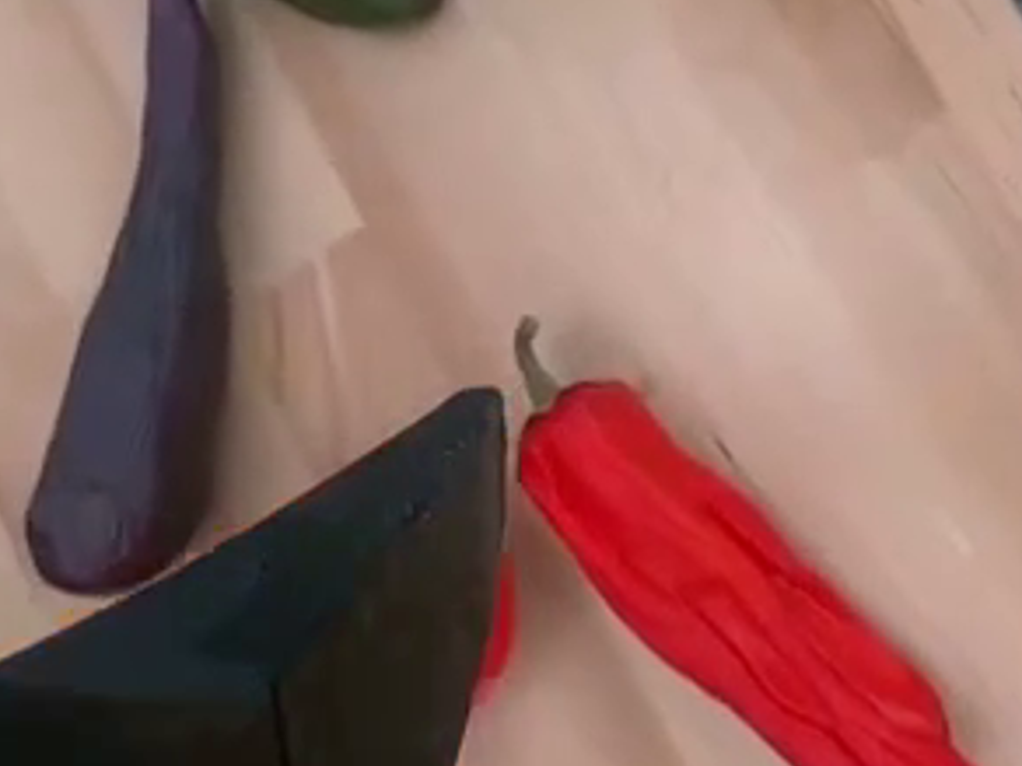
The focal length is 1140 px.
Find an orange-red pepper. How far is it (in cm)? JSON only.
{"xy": [694, 568], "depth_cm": 24.4}
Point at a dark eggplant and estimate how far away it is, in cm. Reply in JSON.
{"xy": [117, 505], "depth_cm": 27.0}
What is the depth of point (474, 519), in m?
0.091
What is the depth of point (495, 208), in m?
0.290
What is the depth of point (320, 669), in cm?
6.3
